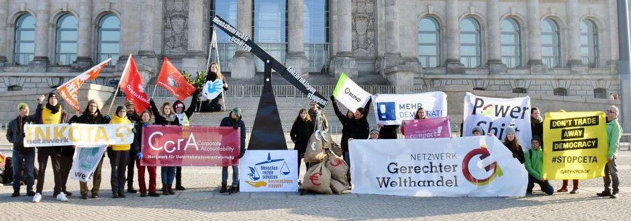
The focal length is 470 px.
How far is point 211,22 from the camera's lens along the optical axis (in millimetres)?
36281

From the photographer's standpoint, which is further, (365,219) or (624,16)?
(624,16)

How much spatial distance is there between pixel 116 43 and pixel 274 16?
1244 centimetres

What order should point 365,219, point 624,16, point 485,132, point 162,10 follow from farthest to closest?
point 162,10, point 624,16, point 485,132, point 365,219

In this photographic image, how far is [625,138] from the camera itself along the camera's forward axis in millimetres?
23234

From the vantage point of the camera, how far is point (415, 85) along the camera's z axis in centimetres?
3134

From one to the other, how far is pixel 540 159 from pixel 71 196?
9599 mm

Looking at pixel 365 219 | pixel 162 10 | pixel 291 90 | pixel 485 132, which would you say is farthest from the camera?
pixel 162 10

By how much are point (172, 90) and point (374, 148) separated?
6.28 meters

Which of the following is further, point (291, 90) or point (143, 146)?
point (291, 90)

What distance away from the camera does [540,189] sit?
34.6ft

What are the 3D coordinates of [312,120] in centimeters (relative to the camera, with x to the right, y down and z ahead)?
(-7, 23, 1082)

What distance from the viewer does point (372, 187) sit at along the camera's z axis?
10.0 m

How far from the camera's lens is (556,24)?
40.2 meters

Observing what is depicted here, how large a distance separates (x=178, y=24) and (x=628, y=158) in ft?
96.4

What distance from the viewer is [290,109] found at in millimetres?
26000

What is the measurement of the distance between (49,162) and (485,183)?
521 inches

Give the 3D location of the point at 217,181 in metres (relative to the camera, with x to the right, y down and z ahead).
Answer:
(-2.44, 1.76, 11.84)

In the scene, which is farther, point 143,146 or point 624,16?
point 624,16

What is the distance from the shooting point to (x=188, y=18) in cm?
3491

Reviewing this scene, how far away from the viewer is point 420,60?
38375 millimetres

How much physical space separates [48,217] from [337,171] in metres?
5.29

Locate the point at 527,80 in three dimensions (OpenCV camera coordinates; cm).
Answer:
(1681, -234, 3753)
